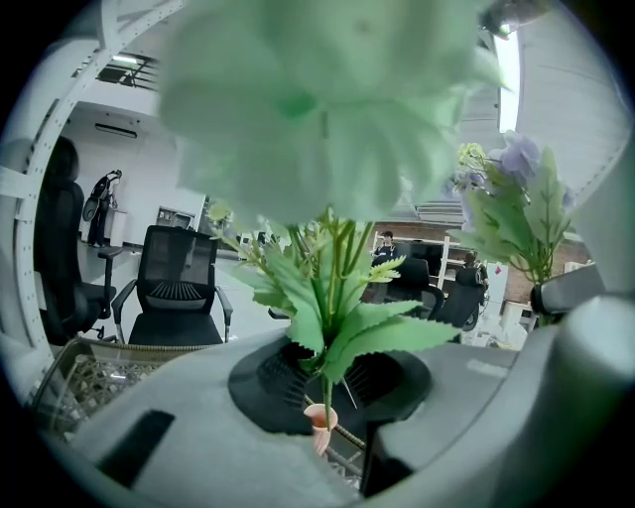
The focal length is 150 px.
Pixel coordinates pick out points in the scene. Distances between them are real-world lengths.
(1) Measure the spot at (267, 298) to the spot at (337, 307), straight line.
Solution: 47 millimetres
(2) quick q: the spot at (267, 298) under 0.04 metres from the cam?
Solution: No
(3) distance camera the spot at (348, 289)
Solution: 91 millimetres
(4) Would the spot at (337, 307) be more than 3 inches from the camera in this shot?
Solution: Yes
